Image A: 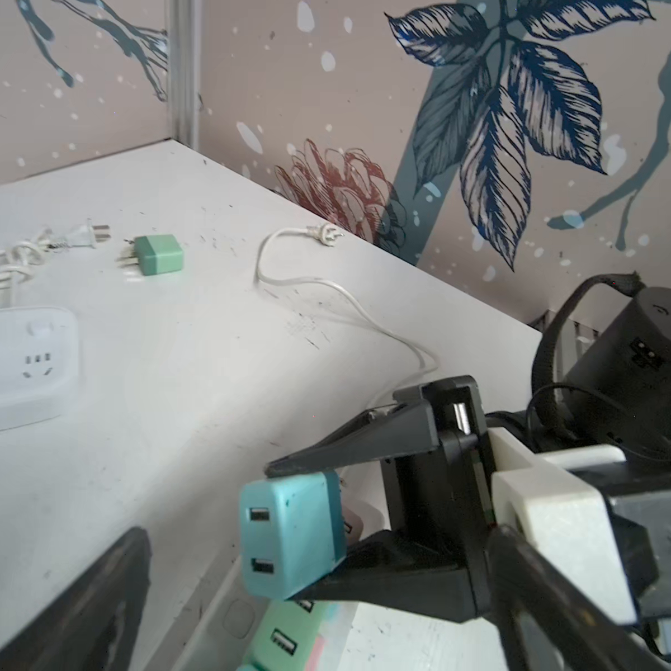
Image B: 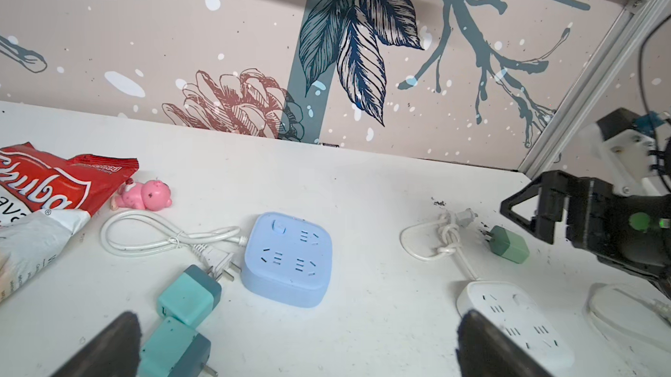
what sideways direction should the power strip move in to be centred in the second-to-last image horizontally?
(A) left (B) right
(B) right
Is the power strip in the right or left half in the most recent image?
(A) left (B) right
(B) right
